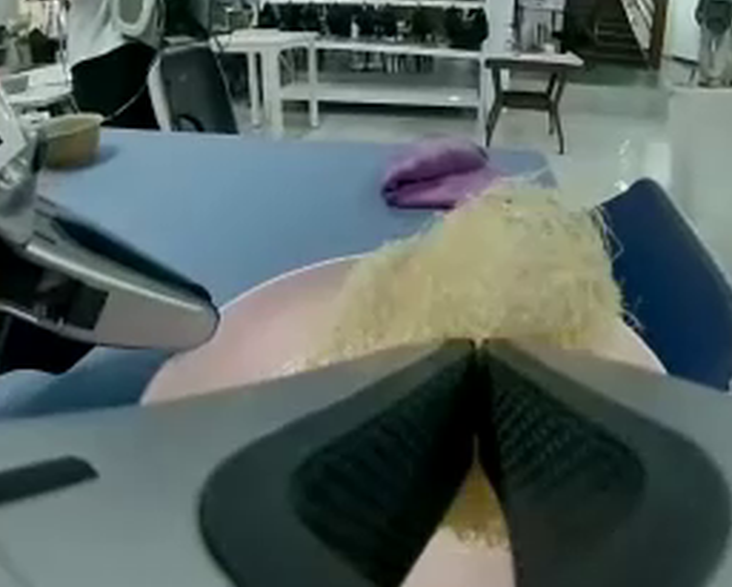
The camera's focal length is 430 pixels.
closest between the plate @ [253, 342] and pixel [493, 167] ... the plate @ [253, 342]
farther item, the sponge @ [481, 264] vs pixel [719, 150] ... pixel [719, 150]
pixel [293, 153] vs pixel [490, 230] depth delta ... 17.4 inches
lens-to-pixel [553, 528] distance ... 3.5 inches
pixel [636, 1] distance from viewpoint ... 126.7 inches
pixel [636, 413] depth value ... 2.7 inches
